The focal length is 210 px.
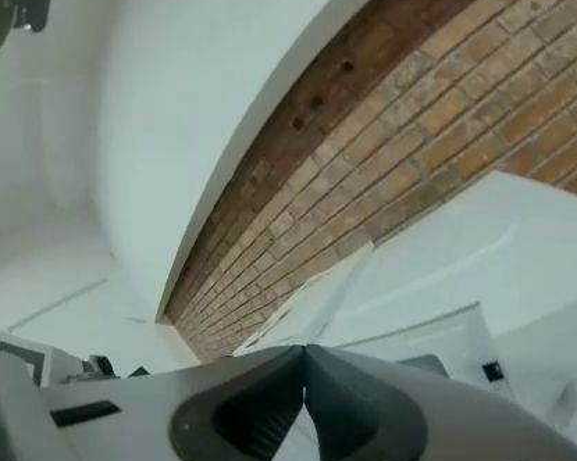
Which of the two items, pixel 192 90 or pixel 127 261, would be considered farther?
pixel 127 261

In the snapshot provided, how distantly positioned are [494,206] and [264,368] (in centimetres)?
24.4

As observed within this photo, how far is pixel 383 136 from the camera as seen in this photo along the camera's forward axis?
44.4cm

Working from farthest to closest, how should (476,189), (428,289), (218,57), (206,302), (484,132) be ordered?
(206,302)
(218,57)
(484,132)
(476,189)
(428,289)

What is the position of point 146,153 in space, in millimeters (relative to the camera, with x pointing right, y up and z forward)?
(-631, 346, 828)

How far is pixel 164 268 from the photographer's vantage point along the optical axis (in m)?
1.11

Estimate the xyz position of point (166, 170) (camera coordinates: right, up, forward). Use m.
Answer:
(-0.482, 0.240, 0.764)

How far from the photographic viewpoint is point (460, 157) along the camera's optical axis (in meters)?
0.36

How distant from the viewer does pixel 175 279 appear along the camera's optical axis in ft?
4.20

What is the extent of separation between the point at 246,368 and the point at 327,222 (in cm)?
55.0

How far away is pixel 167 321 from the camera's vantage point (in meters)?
2.05

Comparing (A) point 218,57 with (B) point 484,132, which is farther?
(A) point 218,57

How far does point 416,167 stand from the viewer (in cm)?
42.1

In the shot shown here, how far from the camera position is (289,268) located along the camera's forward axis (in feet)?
2.44

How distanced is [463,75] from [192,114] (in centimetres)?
71.0

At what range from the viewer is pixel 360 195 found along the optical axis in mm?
519

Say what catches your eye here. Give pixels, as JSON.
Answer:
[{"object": "microwave", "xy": [531, 268]}]

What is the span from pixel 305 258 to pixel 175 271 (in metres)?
0.87
